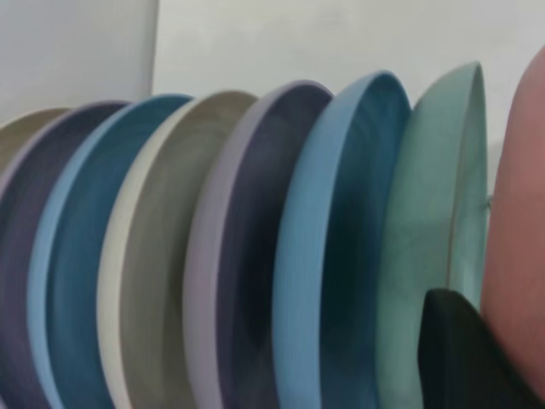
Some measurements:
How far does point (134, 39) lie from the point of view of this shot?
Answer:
The distance between the lens and point (134, 39) is 49.9 cm.
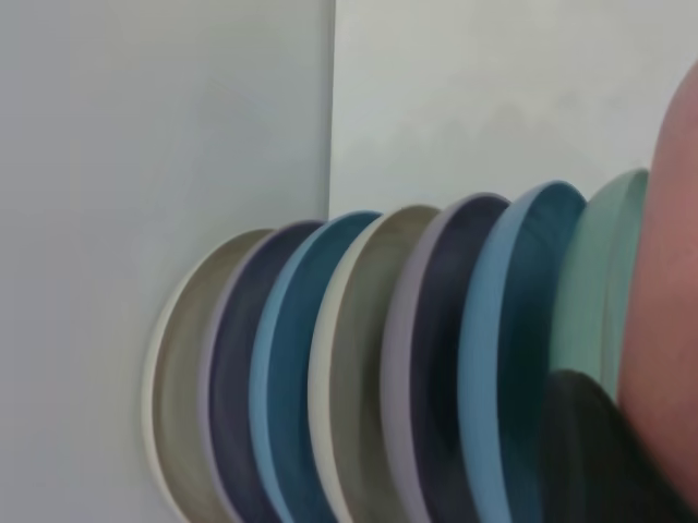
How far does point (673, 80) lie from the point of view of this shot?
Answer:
The distance between the lens and point (673, 80) is 35.7 cm.
